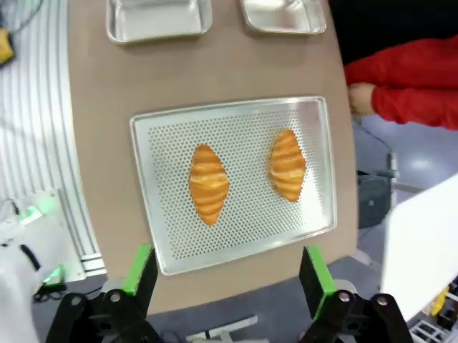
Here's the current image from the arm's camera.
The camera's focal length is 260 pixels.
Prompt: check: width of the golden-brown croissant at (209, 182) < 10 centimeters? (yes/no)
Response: yes

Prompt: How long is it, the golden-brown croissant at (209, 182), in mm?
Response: 144

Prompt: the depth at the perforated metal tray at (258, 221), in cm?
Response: 52.8

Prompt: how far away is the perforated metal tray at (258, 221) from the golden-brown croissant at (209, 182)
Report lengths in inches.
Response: 6.0

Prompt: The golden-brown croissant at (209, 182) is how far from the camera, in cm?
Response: 44.2

